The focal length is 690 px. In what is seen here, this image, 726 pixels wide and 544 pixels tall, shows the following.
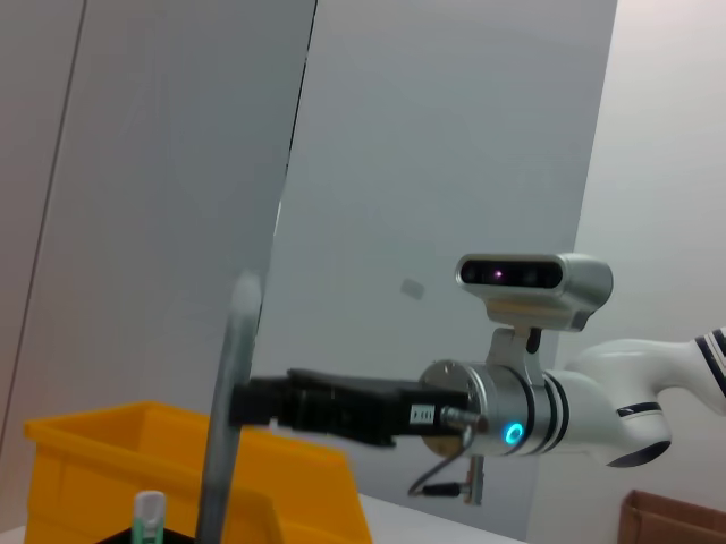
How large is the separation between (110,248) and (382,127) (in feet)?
1.426

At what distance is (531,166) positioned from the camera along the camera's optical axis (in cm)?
90.7

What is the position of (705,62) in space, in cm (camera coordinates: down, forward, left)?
(-73.0, 239.4, -119.8)

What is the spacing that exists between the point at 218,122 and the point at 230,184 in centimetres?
7.8

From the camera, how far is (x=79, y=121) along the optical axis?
579mm

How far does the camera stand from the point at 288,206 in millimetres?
952

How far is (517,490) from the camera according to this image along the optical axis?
895 mm

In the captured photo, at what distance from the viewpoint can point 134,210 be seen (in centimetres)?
66.1

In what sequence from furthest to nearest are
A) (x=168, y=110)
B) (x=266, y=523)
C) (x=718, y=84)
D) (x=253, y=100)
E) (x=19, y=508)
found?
(x=718, y=84)
(x=253, y=100)
(x=168, y=110)
(x=19, y=508)
(x=266, y=523)

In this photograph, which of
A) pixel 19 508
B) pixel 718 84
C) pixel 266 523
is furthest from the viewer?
pixel 718 84

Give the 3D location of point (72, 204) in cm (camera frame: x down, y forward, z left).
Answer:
(-5.9, 58.5, 23.8)

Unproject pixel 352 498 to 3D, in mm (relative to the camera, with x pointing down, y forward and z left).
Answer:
(167, 519, 3)

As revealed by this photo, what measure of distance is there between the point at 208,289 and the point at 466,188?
1.188 feet

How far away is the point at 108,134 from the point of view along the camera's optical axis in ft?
2.008

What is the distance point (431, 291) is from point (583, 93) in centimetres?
32.3

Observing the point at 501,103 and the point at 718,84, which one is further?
the point at 718,84

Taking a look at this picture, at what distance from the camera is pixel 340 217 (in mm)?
941

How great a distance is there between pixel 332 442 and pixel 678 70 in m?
2.090

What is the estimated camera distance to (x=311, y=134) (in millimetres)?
951

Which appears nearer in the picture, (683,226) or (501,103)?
(501,103)

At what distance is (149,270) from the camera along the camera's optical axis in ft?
2.291

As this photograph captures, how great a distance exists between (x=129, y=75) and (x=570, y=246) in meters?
0.569

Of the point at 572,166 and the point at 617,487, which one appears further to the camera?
the point at 617,487
